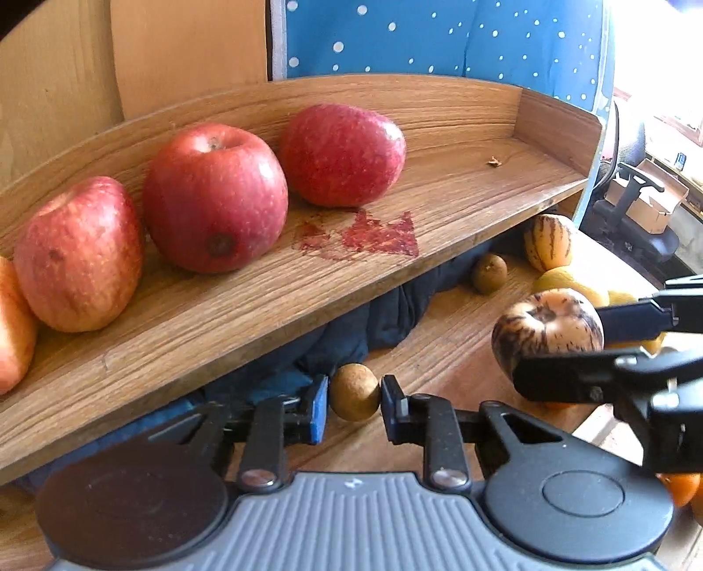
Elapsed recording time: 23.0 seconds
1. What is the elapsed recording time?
The elapsed recording time is 23.0 seconds.
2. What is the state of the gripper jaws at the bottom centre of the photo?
Closed around a small round object
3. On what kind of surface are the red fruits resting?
The red fruits are resting on a wooden shelf with a visible grain.
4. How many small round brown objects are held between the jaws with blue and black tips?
One object
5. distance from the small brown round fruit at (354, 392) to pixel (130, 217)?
4.8 in
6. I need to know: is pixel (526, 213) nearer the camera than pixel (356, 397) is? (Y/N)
N
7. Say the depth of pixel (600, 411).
5.7 in
